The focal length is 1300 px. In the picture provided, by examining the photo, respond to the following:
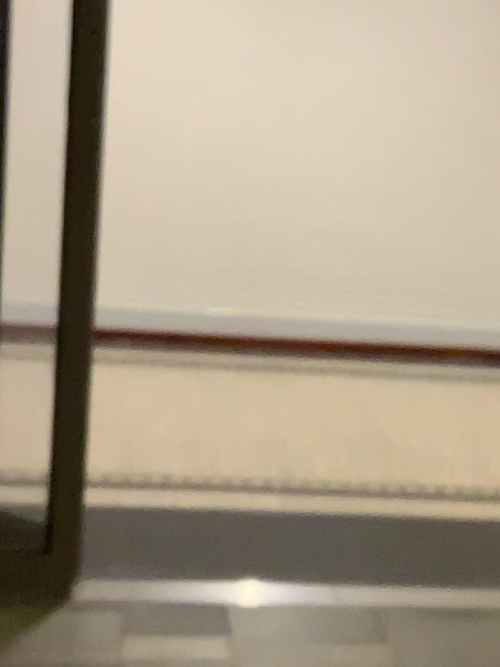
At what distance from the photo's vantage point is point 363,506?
4.79m

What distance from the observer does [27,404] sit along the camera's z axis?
14.1ft

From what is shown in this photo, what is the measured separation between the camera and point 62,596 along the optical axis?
3.89 metres

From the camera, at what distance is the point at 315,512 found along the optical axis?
470 cm

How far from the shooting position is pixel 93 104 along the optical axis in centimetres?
366

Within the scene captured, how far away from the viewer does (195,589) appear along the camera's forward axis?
13.3ft

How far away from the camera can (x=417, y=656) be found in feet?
12.1

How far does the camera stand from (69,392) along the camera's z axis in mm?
3830
